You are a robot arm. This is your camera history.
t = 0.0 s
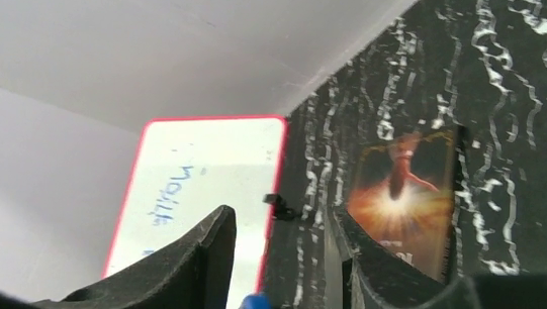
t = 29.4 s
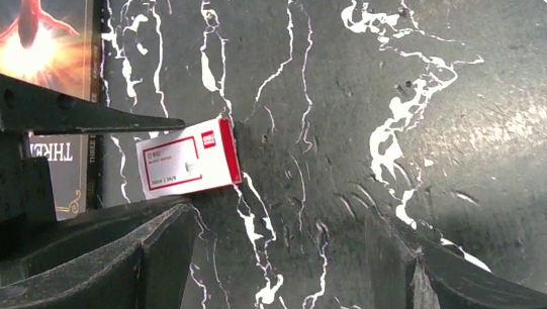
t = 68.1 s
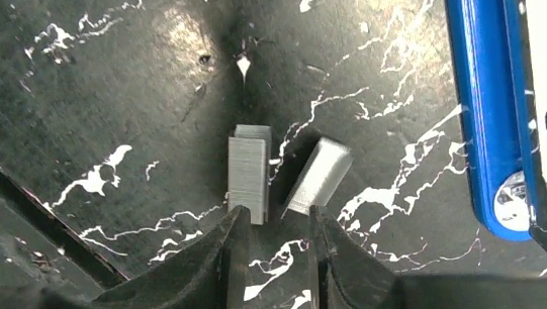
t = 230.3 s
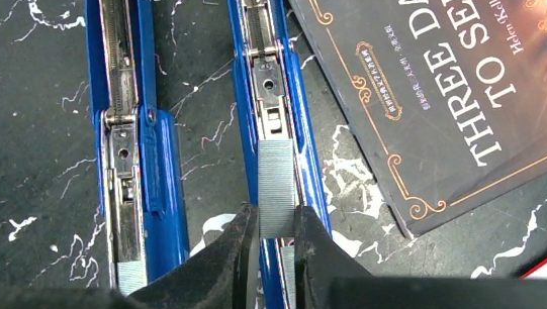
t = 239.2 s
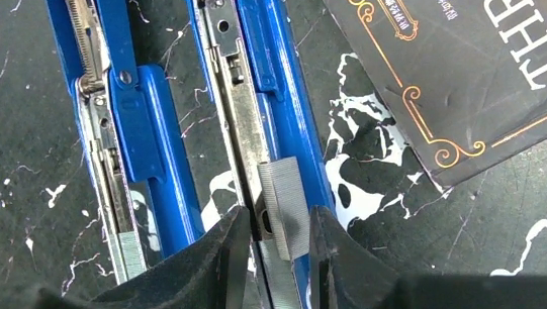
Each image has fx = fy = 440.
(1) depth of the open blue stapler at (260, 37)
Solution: 15.4 centimetres.
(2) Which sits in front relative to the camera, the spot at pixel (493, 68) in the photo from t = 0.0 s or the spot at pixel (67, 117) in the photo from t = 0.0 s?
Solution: The spot at pixel (493, 68) in the photo from t = 0.0 s.
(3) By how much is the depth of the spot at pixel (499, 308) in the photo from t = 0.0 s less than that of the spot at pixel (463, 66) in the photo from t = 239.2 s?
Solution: 11.3 centimetres.
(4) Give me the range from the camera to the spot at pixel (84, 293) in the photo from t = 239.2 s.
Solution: 22.9 centimetres.
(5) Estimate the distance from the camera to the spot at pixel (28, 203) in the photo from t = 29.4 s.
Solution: 22.2 centimetres.
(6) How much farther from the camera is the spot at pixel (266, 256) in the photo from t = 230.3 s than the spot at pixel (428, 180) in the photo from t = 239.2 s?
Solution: 2.7 centimetres.
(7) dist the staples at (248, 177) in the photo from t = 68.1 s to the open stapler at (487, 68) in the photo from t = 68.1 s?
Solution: 9.0 centimetres.
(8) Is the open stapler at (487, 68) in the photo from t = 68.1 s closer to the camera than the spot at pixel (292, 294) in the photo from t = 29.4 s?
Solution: Yes.
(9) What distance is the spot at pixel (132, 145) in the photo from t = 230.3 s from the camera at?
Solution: 18.7 centimetres.
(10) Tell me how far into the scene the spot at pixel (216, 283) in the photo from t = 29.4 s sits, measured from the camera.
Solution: 27.0 centimetres.
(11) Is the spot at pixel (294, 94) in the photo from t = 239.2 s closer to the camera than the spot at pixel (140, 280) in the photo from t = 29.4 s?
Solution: No.
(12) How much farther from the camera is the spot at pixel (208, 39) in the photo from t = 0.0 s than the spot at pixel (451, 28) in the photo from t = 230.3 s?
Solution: 55.6 centimetres.
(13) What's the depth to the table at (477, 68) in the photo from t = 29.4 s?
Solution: 19.8 centimetres.
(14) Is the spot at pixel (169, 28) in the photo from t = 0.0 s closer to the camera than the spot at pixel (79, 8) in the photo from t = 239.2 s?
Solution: No.
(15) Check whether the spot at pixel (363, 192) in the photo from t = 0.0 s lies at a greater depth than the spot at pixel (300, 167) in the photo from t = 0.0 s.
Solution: No.
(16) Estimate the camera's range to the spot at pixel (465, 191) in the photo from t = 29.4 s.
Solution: 19.8 centimetres.
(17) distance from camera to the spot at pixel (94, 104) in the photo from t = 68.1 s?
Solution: 15.9 centimetres.
